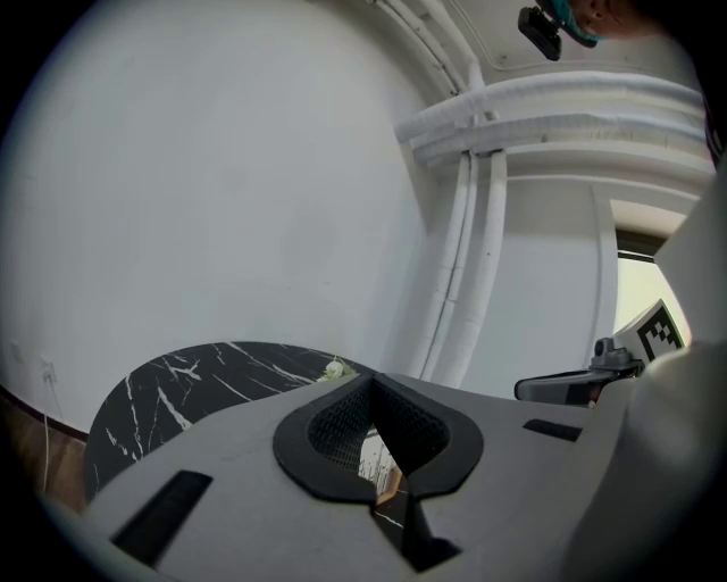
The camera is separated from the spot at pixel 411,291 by 107 centimeters.
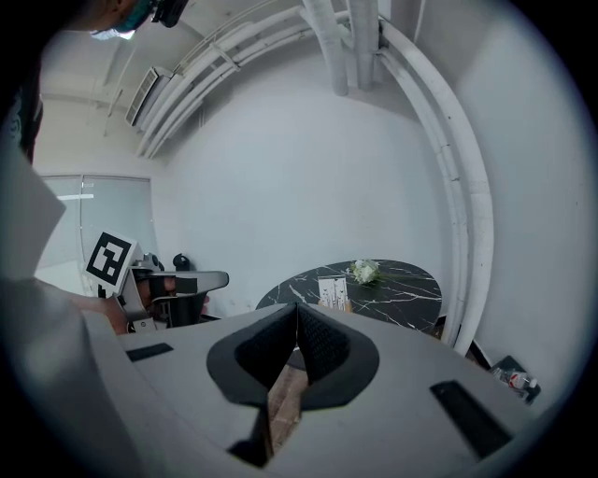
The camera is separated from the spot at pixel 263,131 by 108 centimeters.
